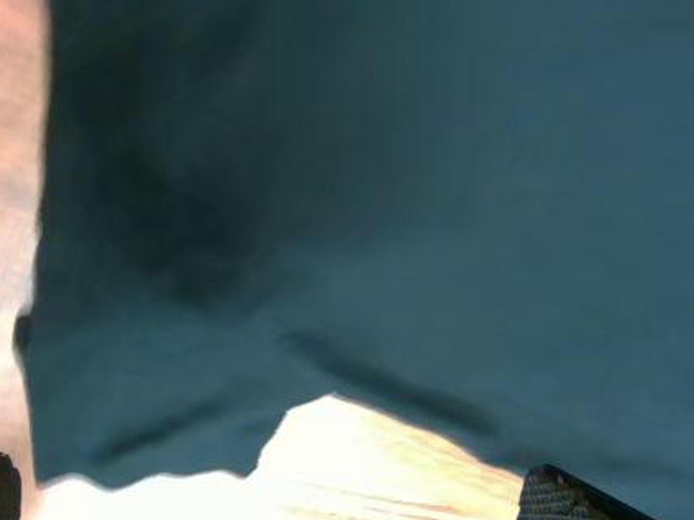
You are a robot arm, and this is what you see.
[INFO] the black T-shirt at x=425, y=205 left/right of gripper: Right
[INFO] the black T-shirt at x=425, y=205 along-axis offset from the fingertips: 6.1 inches
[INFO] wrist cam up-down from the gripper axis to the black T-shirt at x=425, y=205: 0.2 inches up
